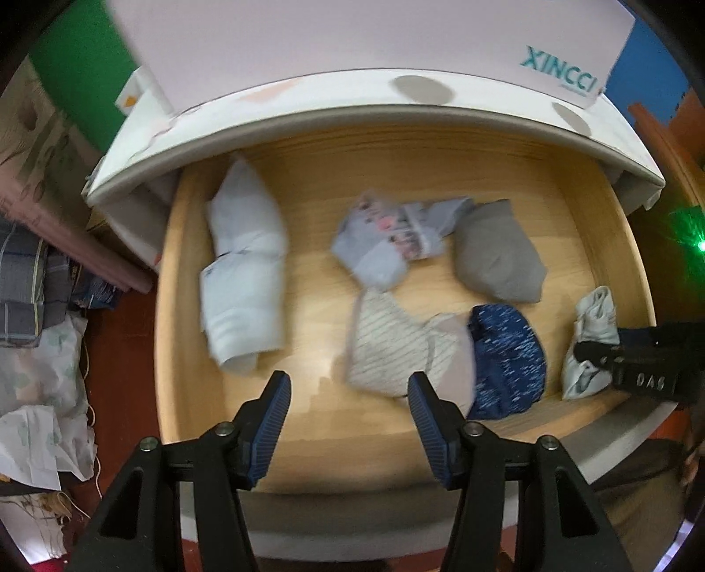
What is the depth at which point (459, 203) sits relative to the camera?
0.688 feet

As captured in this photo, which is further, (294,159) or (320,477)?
(294,159)

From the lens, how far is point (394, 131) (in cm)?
24.0

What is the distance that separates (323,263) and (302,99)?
0.469 feet

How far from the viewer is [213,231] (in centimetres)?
19.2

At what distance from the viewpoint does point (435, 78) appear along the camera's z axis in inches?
4.00

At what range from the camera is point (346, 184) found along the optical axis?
24.8 centimetres

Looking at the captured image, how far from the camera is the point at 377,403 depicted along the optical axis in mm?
198

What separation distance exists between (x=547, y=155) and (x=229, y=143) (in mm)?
372

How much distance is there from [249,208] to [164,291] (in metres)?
0.090

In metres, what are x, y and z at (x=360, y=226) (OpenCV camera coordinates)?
(0.009, -0.056, 0.192)

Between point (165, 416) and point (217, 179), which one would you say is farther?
point (217, 179)

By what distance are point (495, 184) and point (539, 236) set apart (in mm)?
75

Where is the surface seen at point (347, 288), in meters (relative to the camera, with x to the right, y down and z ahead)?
(-0.001, -0.011, 0.222)

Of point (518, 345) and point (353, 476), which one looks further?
point (518, 345)

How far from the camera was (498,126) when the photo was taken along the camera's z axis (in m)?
0.100

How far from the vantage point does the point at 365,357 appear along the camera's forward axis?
16.2cm

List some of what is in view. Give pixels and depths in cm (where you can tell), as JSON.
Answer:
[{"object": "open wooden drawer", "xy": [617, 264]}, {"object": "white roll", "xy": [243, 264], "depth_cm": 17.9}]
